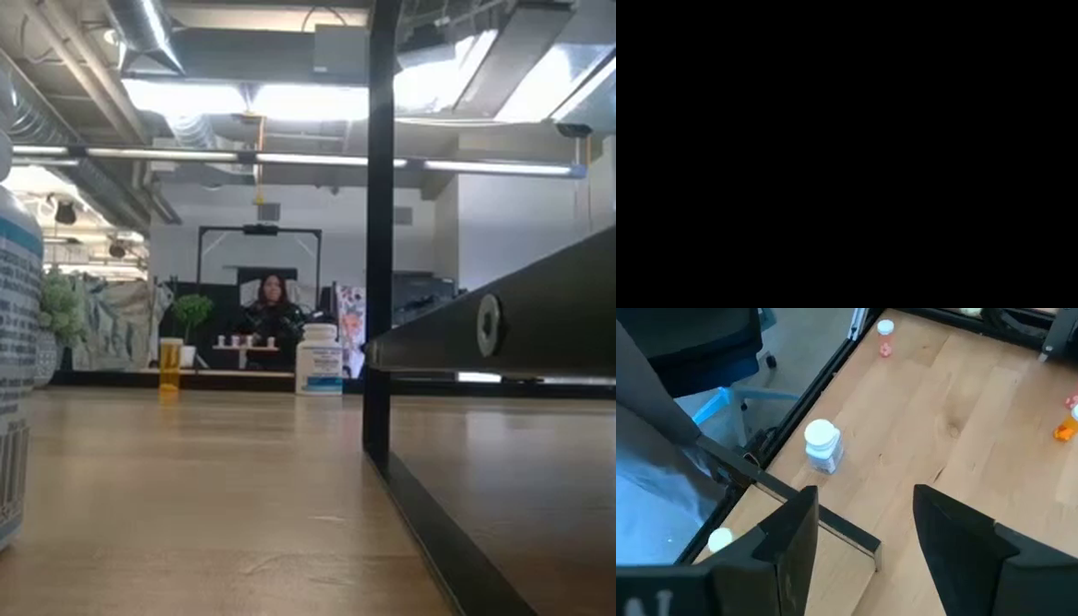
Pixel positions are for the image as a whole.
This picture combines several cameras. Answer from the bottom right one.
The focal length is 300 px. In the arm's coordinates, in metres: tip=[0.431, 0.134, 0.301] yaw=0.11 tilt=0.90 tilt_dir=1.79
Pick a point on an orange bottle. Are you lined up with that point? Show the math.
Orange bottle: pixel (1075, 423)
Spot straight below the gripper: (881, 585)
Error right in the picture ~ 0.268 m
Error up in the picture ~ 0.187 m
Picture right, in the arm's axes = (cos(yaw), sin(yaw)) = (cos(0.11), sin(0.11)) = (0.994, 0.110)
Picture up, in the arm's axes = (-sin(yaw), cos(yaw)) = (-0.110, 0.994)
Move = error right * picture right + error up * picture up = 0.268 * (0.994, 0.110) + 0.187 * (-0.110, 0.994) = (0.246, 0.215) m
Target = tip + move = (0.431, 0.134) + (0.246, 0.215) = (0.677, 0.349) m
Distance to move = sqrt(0.246**2 + 0.215**2) = 0.327 m
Lined up (within 0.02 m)? 0.327 >= 0.02, so no
